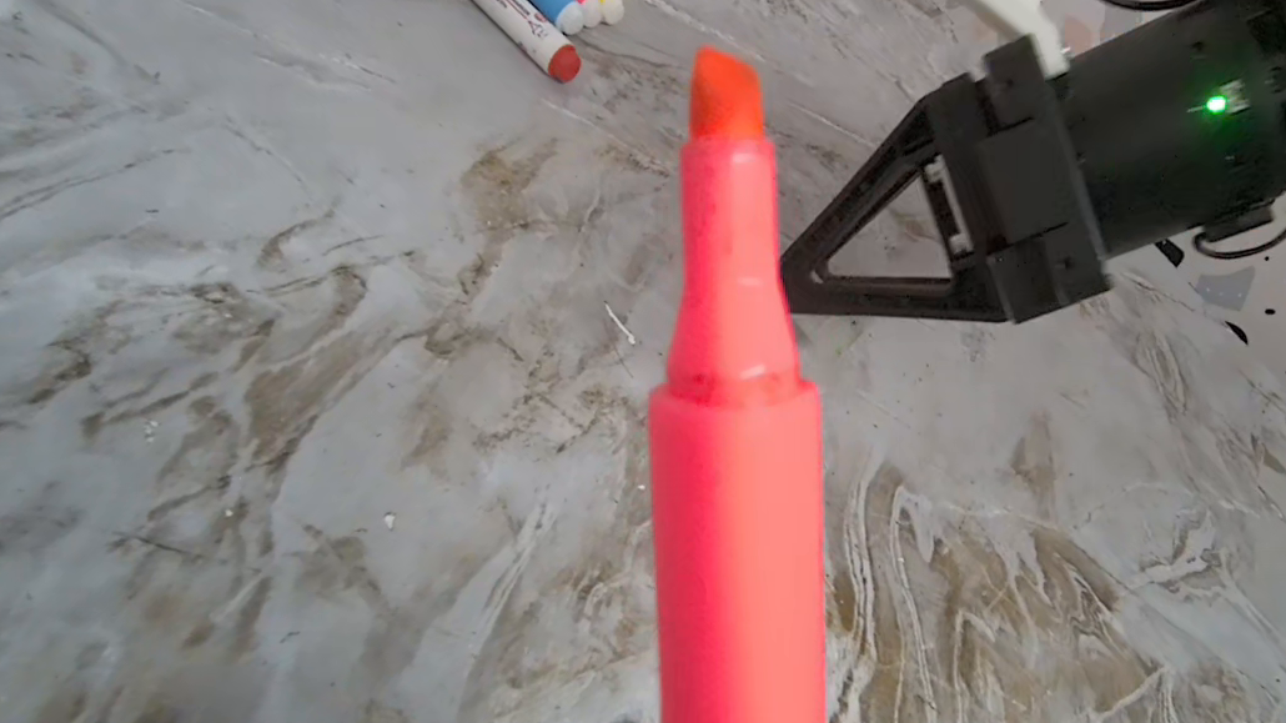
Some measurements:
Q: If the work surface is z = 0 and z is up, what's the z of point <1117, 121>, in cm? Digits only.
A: 15.0
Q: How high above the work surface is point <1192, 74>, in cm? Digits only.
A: 16.8
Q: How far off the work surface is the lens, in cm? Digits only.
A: 21.2
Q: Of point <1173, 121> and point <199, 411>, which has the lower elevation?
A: point <199, 411>
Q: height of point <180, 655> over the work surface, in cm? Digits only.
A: 0.0
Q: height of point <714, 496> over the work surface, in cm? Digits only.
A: 16.2
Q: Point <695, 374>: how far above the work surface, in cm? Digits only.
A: 16.7
